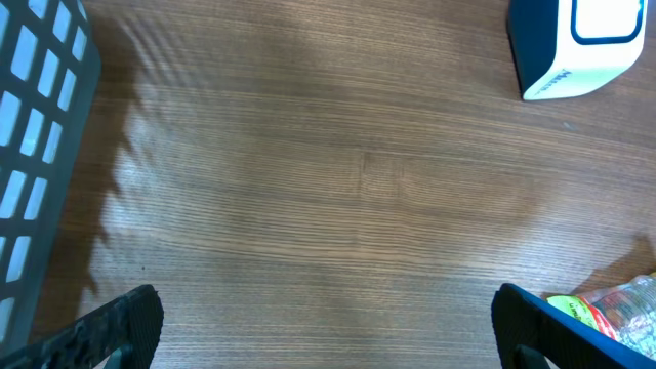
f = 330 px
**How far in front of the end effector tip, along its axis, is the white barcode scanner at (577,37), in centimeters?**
The white barcode scanner at (577,37): 23 cm.

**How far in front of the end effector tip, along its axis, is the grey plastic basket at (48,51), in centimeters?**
The grey plastic basket at (48,51): 14 cm.

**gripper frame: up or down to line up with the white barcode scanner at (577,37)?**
Go up.

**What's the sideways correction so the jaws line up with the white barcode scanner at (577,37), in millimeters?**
Around 206 mm right.

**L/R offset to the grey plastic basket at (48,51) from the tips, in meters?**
Approximately 0.16 m left.

